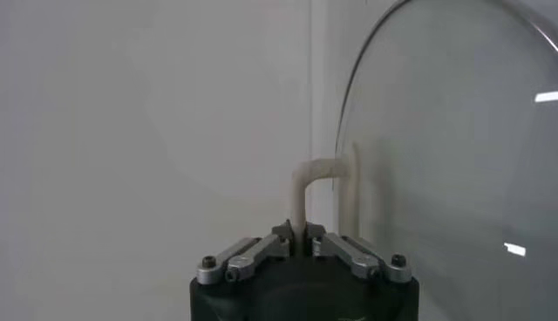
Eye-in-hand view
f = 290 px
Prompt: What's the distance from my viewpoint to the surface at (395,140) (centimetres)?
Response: 20.1 centimetres

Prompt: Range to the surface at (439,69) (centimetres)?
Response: 15.0 centimetres

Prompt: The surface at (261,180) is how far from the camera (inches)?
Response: 21.2 inches

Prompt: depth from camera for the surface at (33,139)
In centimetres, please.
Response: 47.1 centimetres

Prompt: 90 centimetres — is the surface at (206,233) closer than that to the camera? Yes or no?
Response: yes

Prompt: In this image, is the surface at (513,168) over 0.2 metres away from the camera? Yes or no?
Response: no

